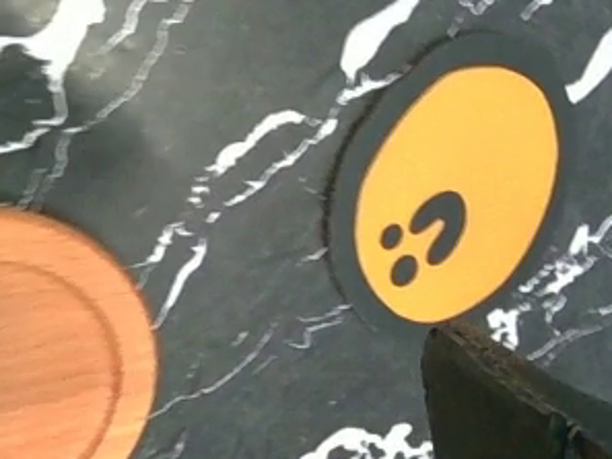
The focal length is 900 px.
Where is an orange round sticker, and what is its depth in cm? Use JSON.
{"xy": [448, 173], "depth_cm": 24.9}
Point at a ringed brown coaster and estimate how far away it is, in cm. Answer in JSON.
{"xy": [23, 301], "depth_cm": 20.6}
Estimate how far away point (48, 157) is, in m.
0.203
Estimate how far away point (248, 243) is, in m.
0.233
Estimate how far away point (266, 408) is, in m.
0.253
